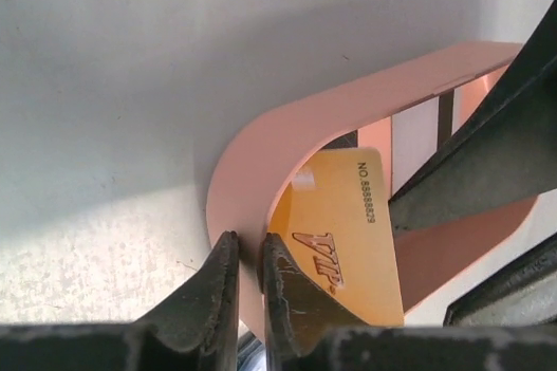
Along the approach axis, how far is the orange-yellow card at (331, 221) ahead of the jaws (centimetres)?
0.8 cm
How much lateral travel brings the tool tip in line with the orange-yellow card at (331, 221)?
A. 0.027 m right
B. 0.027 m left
A
